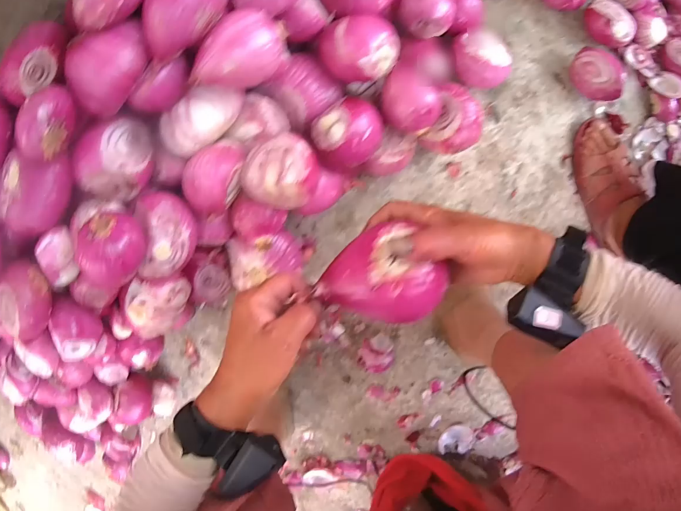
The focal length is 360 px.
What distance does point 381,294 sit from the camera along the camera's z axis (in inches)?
10.36

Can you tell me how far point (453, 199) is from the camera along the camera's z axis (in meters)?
0.466

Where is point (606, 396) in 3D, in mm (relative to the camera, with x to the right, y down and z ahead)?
(168, 90, 172)

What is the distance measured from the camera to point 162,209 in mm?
317

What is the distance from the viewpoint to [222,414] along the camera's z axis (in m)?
0.247

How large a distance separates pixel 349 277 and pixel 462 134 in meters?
0.236

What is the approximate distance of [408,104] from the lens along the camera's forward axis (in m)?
0.341

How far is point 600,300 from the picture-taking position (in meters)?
0.238

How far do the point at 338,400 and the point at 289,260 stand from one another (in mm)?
257

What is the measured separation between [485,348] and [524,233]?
7.96 inches

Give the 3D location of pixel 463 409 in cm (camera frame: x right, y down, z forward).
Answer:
(20.5, 26.4, 54.9)

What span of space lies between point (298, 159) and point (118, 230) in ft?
0.595

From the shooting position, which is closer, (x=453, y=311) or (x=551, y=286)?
(x=551, y=286)

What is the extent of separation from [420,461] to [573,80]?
1.773 feet

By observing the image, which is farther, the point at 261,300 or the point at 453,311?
the point at 453,311

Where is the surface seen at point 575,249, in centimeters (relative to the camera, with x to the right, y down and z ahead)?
(19.4, -0.8, 25.2)

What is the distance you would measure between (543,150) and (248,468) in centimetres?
53.1

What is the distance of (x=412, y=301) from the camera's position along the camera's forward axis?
10.33 inches

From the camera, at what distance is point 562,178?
45.3cm

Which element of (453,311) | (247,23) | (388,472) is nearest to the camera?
(247,23)

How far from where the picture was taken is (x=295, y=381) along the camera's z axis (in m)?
0.539

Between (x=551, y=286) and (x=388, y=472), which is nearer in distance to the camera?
(x=551, y=286)

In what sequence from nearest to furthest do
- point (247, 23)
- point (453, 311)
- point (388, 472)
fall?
point (247, 23), point (388, 472), point (453, 311)
